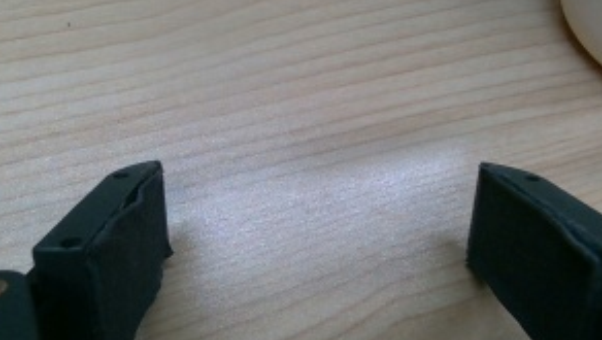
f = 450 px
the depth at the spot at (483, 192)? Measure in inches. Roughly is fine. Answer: 4 inches
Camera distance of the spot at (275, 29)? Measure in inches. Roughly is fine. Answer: 6 inches
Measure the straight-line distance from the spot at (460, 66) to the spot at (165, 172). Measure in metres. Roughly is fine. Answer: 0.09 metres
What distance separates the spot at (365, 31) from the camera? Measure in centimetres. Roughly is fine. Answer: 14 centimetres
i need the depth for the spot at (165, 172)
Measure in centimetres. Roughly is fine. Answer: 12 centimetres
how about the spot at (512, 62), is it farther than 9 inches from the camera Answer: no
